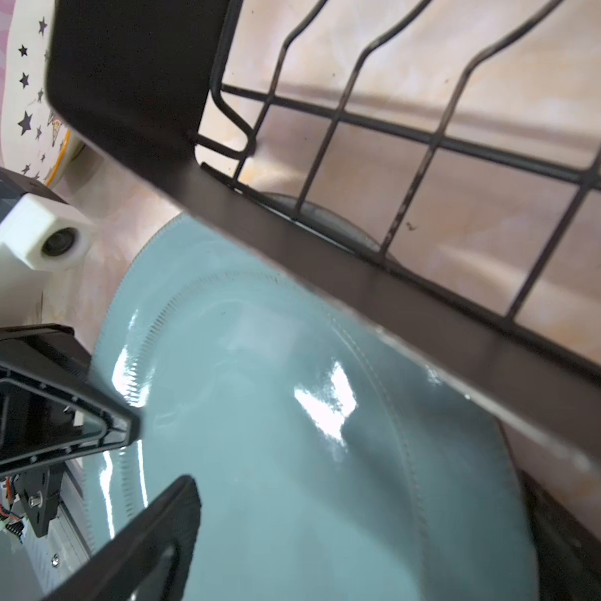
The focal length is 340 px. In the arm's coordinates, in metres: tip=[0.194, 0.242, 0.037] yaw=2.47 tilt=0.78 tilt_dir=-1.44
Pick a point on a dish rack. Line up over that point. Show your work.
Dish rack: at (131, 80)
Going straight down, the gripper lands at: (372, 473)
Offset right in the picture: about -0.072 m
Offset up in the picture: about 0.126 m
Picture right, in the arm's axes = (cos(yaw), sin(yaw)) = (cos(2.47), sin(2.47)) = (-0.783, 0.622)
Picture up, in the arm's axes = (-sin(yaw), cos(yaw)) = (-0.622, -0.783)
Move = offset right * picture right + offset up * picture up = -0.072 * (-0.783, 0.622) + 0.126 * (-0.622, -0.783) = (-0.022, -0.143) m
Target = tip + move = (0.194, 0.242) + (-0.022, -0.143) = (0.172, 0.099) m
Length of the move = sqrt((-0.022)^2 + (-0.143)^2) = 0.145 m
Lined up before the move (within 0.02 m)? 0.145 >= 0.02, so no
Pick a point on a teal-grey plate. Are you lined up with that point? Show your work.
Teal-grey plate: at (348, 464)
Going straight down, the gripper lands at: (372, 473)
Offset right in the picture: about -0.011 m
Offset up in the picture: about 0.001 m
Picture right, in the arm's axes = (cos(yaw), sin(yaw)) = (cos(2.47), sin(2.47)) = (-0.783, 0.622)
Picture up, in the arm's axes = (-sin(yaw), cos(yaw)) = (-0.622, -0.783)
Move = offset right * picture right + offset up * picture up = -0.011 * (-0.783, 0.622) + 0.001 * (-0.622, -0.783) = (0.008, -0.008) m
Target = tip + move = (0.194, 0.242) + (0.008, -0.008) = (0.202, 0.234) m
Length of the move = sqrt(0.008^2 + (-0.008)^2) = 0.011 m
Lined up (within 0.02 m)? 0.011 < 0.02, so yes
